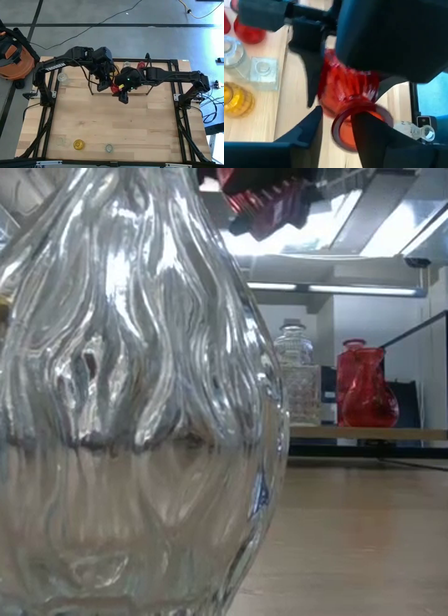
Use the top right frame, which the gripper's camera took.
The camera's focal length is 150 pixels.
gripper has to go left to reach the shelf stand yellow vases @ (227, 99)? yes
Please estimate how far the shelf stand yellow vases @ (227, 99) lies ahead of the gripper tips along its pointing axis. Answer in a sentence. Moving straight along its axis, the tool tip reaches the level of the shelf stand yellow vases @ (227, 99) after 4.4 inches.
